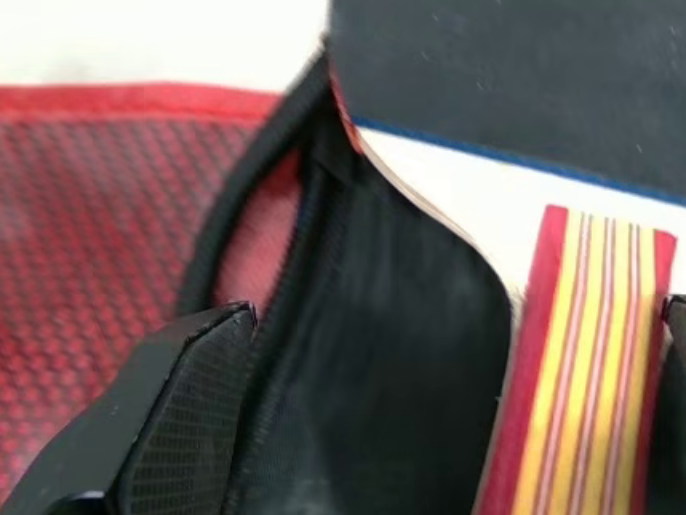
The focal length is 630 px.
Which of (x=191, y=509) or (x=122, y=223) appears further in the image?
(x=122, y=223)

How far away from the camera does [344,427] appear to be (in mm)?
121

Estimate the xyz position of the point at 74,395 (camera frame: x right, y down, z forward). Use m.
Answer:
(-0.058, 0.030, 0.140)

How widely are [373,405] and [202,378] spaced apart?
0.158 feet

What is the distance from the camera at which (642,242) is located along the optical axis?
0.383 ft

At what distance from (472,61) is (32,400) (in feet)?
0.402

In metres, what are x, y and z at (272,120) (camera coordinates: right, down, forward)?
(-0.016, -0.031, 0.146)

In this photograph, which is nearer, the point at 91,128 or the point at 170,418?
the point at 170,418

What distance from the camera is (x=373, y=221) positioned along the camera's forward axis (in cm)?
13.5

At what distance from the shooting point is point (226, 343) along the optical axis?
9.2 cm

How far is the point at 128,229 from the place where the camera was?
15.1 cm

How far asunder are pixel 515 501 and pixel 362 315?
4.8 centimetres

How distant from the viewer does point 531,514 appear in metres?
0.096

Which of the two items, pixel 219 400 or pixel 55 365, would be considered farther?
pixel 55 365

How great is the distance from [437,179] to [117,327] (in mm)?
77

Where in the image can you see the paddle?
(592, 125)

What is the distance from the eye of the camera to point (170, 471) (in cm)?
7.1

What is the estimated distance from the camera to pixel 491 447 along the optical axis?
0.351 ft
